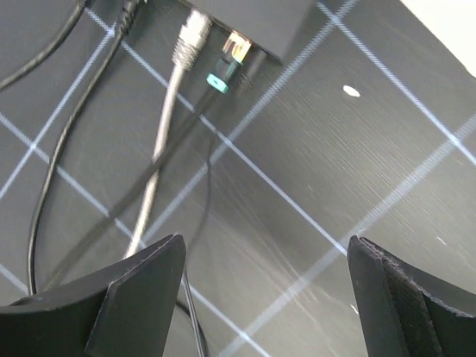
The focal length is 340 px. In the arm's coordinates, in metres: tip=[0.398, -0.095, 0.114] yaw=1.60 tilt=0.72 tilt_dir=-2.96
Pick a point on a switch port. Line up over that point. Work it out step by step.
Switch port: pixel (206, 15)
Spot straight below the gripper: (285, 210)
Error right in the picture ≈ -0.046 m
Error up in the picture ≈ 0.123 m
Picture right, in the arm's axes = (cos(yaw), sin(yaw)) = (cos(1.60), sin(1.60)) = (-0.029, 1.000)
Picture up, in the arm's axes = (-sin(yaw), cos(yaw)) = (-1.000, -0.029)
Move = error right * picture right + error up * picture up = -0.046 * (-0.029, 1.000) + 0.123 * (-1.000, -0.029) = (-0.122, -0.050) m
Target = tip + move = (0.398, -0.095) + (-0.122, -0.050) = (0.276, -0.145) m
Length of the move = sqrt((-0.122)^2 + (-0.050)^2) = 0.132 m
Lined up already (within 0.02 m)? 0.132 >= 0.02, so no
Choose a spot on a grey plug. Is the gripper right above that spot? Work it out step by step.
Grey plug: pixel (190, 36)
Spot straight below the gripper: (285, 210)
Error right in the picture ≈ -0.058 m
Error up in the picture ≈ 0.112 m
Picture right, in the arm's axes = (cos(yaw), sin(yaw)) = (cos(1.60), sin(1.60)) = (-0.029, 1.000)
Picture up, in the arm's axes = (-sin(yaw), cos(yaw)) = (-1.000, -0.029)
Move = error right * picture right + error up * picture up = -0.058 * (-0.029, 1.000) + 0.112 * (-1.000, -0.029) = (-0.110, -0.061) m
Target = tip + move = (0.398, -0.095) + (-0.110, -0.061) = (0.288, -0.156) m
Length of the move = sqrt((-0.110)^2 + (-0.061)^2) = 0.126 m
Lined up (within 0.02 m)? 0.126 >= 0.02, so no
